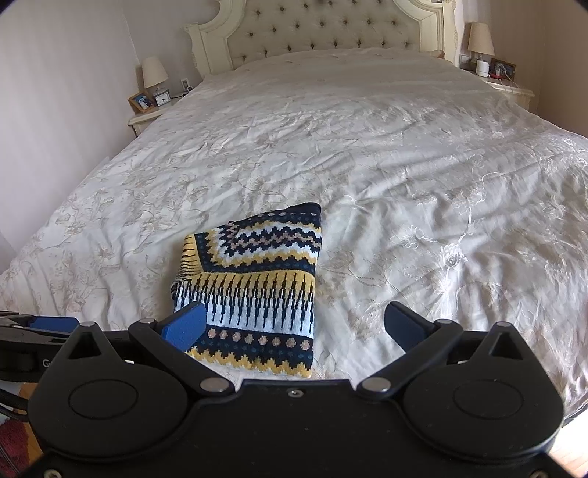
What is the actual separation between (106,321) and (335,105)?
0.912 m

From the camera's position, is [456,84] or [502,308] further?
[456,84]

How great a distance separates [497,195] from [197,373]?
0.555 m

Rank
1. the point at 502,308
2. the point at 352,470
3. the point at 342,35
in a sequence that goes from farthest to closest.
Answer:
the point at 342,35
the point at 502,308
the point at 352,470

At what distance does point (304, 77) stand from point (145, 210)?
1020 mm

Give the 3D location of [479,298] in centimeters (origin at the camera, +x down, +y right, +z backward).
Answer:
(8.0, 25.1, -30.8)

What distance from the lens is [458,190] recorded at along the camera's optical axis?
45.0 centimetres

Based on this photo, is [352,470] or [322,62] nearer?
[352,470]

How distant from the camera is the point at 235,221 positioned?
1.495ft

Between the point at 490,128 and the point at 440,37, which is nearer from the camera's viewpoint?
the point at 490,128

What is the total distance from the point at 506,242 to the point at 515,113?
0.716 meters

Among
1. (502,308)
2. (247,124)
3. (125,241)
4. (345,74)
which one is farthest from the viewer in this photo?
(345,74)

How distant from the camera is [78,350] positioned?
0.203 ft

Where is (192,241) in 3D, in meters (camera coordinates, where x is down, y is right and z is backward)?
(0.001, -0.170, -0.431)

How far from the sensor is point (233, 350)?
309mm

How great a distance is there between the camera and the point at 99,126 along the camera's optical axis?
135.9 cm

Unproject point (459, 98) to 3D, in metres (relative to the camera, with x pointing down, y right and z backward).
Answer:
(-0.535, 0.620, -0.799)

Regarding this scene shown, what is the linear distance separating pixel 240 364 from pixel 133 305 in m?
0.227

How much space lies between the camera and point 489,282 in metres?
0.315

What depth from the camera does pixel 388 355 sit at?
294 millimetres

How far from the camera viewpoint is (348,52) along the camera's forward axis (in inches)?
49.78

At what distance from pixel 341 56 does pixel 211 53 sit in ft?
2.974

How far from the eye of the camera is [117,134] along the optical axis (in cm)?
153.2
